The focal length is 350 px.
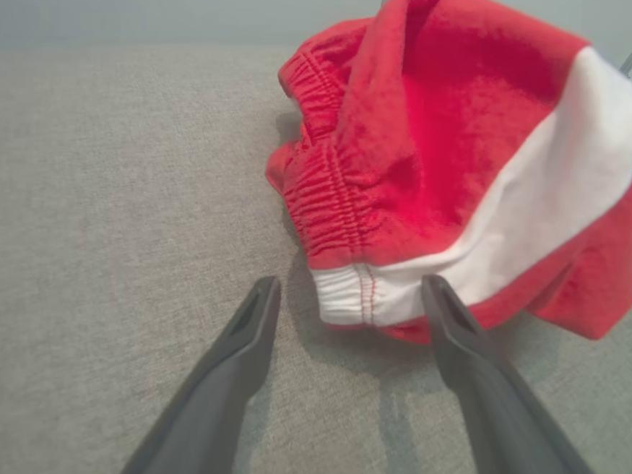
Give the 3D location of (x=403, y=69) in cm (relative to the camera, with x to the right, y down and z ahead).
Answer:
(3.2, -6.1, 12.9)

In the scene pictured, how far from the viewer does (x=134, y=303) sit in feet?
0.42

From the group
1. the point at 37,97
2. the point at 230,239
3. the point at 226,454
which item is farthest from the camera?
the point at 37,97

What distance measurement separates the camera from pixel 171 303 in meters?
0.13

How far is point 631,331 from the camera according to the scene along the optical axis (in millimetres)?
164

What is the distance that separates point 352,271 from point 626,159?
79mm

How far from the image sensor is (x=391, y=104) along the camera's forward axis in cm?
11.2

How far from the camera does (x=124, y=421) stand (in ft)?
0.34

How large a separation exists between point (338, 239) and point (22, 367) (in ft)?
0.33

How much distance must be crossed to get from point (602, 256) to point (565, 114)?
1.72 inches

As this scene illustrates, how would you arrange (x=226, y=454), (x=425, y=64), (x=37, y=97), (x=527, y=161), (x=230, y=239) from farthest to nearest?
(x=37, y=97)
(x=230, y=239)
(x=425, y=64)
(x=527, y=161)
(x=226, y=454)

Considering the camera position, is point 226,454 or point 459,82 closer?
point 226,454

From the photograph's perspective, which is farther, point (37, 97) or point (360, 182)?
point (37, 97)

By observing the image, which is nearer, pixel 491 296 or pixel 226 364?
pixel 226 364

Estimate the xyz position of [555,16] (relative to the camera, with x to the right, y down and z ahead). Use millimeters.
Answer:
(564, -527, 794)

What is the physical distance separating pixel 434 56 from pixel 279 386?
0.12 m

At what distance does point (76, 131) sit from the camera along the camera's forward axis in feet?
0.62

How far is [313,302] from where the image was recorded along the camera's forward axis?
0.14m

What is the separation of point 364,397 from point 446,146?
91 mm

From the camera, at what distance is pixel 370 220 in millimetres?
108

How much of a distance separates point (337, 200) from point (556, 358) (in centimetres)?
12.6

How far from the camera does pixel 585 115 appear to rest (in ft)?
0.29

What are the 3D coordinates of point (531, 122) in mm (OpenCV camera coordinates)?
(65, -35, 102)
